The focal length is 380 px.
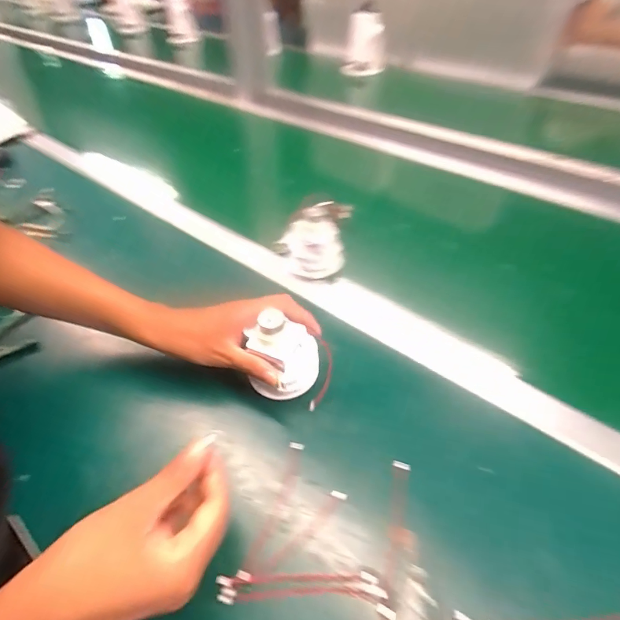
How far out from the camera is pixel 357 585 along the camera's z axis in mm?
271

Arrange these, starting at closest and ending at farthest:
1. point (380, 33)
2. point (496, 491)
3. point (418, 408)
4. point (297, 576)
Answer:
1. point (297, 576)
2. point (496, 491)
3. point (418, 408)
4. point (380, 33)

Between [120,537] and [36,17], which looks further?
[36,17]

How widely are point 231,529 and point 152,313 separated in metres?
0.200

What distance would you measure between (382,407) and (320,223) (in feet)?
0.743

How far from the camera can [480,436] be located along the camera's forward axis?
13.60 inches

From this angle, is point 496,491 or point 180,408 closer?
point 496,491

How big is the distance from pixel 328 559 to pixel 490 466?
15.6 centimetres

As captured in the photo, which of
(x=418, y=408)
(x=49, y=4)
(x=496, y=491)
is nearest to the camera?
(x=496, y=491)

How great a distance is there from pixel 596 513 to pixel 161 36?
6.072ft

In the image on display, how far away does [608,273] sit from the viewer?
0.463 m

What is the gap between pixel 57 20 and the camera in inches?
70.19

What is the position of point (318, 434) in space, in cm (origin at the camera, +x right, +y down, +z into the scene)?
(0.8, 11.4, 35.0)

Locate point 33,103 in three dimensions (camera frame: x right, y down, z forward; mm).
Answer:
(-1189, -890, 1647)

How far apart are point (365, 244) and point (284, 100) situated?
1.770ft

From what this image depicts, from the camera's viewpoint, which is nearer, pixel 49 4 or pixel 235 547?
pixel 235 547

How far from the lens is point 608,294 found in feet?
1.494

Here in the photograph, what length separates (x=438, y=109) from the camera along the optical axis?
1.001 meters

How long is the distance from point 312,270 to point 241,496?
27.1 cm

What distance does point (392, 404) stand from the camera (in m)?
0.367

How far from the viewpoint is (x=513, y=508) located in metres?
0.305

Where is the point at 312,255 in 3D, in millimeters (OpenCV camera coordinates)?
(3, -69, 483)

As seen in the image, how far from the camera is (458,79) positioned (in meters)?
0.945
